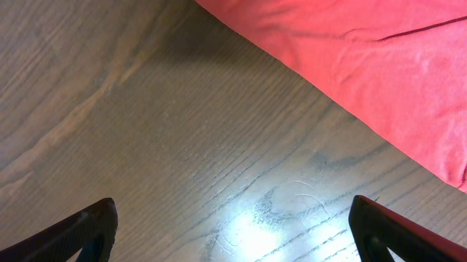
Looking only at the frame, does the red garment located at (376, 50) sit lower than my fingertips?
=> No
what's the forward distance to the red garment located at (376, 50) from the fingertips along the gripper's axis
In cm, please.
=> Around 15.1cm
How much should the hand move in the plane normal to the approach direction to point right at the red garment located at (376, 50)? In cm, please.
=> Right: 13.0cm, up: 4.9cm
